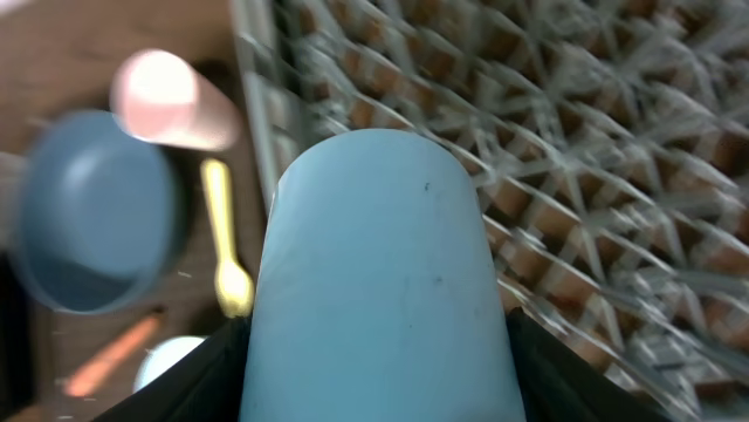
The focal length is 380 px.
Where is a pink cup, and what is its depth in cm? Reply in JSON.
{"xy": [176, 111], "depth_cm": 32.4}
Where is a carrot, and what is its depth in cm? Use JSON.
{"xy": [87, 380], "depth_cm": 39.0}
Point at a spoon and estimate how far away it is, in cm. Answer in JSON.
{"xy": [235, 291], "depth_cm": 37.1}
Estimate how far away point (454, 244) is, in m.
0.090
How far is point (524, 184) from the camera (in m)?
0.308
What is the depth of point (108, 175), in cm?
42.5
